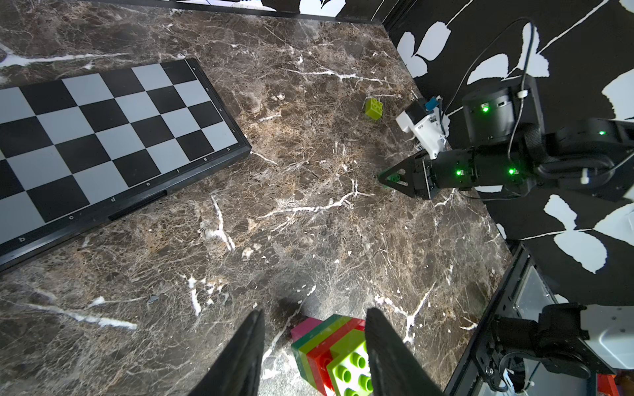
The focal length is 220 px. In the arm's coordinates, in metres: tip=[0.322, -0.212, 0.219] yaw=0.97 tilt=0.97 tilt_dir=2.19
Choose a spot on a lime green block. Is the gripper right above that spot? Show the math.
Lime green block: at (329, 326)
Going straight down, the gripper lands at: (233, 305)
Offset right in the picture ~ 0.095 m
Offset up in the picture ~ -0.020 m
Picture right, in the arm's axes = (cos(yaw), sin(yaw)) = (cos(0.97), sin(0.97)) = (0.565, 0.825)
Picture up, in the arm's axes = (-sin(yaw), cos(yaw)) = (-0.825, 0.565)
Move = offset right * picture right + offset up * picture up = 0.095 * (0.565, 0.825) + (-0.020) * (-0.825, 0.565) = (0.070, 0.067) m
New position = tip + move = (0.322, -0.212) + (0.070, 0.067) = (0.392, -0.145) m
Distance to move = sqrt(0.070**2 + 0.067**2) = 0.097 m
Lined up (within 0.02 m)? 0.097 >= 0.02, so no
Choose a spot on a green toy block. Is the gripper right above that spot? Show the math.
Green toy block: at (348, 367)
Going straight down, the gripper lands at: (233, 305)
Offset right in the picture ~ 0.073 m
Offset up in the picture ~ -0.040 m
Picture right, in the arm's axes = (cos(yaw), sin(yaw)) = (cos(0.97), sin(0.97)) = (0.565, 0.825)
Picture up, in the arm's axes = (-sin(yaw), cos(yaw)) = (-0.825, 0.565)
Move = offset right * picture right + offset up * picture up = 0.073 * (0.565, 0.825) + (-0.040) * (-0.825, 0.565) = (0.074, 0.038) m
New position = tip + move = (0.322, -0.212) + (0.074, 0.038) = (0.396, -0.174) m
Distance to move = sqrt(0.074**2 + 0.038**2) = 0.083 m
Lined up (within 0.02 m)? 0.083 >= 0.02, so no
